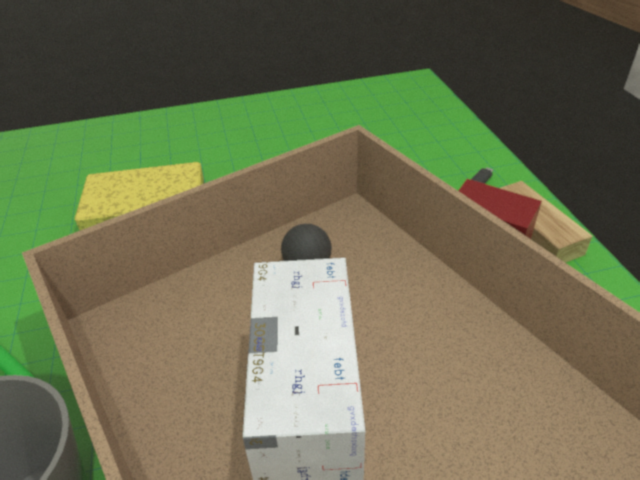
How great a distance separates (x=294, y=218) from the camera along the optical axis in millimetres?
520

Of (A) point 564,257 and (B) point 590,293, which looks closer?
(B) point 590,293

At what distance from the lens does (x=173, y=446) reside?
0.352 m

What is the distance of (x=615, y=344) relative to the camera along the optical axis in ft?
1.136

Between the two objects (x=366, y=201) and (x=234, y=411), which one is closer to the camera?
(x=234, y=411)

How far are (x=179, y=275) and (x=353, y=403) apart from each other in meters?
0.237

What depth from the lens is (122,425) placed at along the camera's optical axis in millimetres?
365

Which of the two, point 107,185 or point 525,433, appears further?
point 107,185

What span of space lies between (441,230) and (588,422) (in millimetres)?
177

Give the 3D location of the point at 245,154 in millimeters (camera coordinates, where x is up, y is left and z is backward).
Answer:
(97, 84, -618)

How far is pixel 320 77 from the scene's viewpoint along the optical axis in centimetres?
279.5

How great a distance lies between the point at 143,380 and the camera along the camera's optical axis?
0.391 m

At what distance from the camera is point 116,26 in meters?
3.455

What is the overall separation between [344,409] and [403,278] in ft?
0.628

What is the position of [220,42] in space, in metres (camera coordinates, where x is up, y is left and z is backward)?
(1.154, 0.581, -3.194)

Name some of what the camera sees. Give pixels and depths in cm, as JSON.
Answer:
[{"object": "ball", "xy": [306, 243], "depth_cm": 43.8}]

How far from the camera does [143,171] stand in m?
0.552
